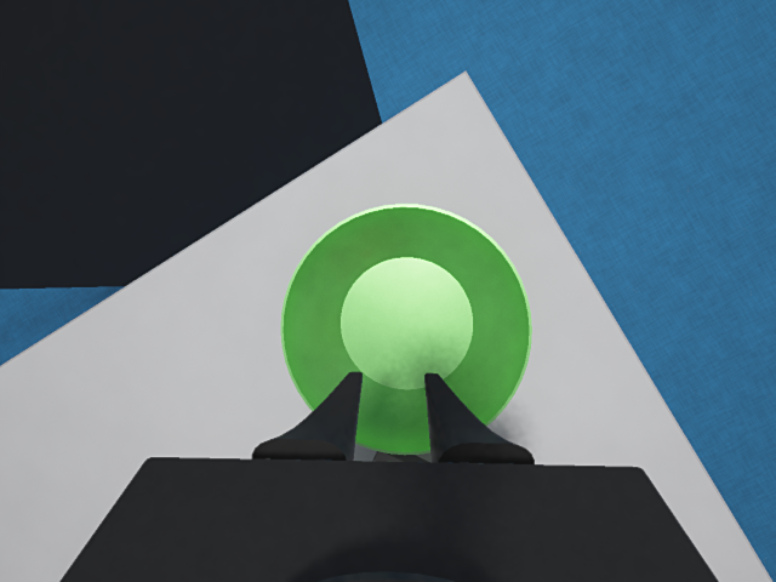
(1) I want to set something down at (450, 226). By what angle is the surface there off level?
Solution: about 60 deg
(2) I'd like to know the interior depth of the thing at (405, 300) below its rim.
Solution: about 3 centimeters
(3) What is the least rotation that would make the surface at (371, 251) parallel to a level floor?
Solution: about 48 deg
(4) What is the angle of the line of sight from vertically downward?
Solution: about 5 deg
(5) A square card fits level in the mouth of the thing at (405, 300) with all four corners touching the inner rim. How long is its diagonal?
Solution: about 14 centimeters
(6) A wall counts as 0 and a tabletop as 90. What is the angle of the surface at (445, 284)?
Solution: about 90 deg
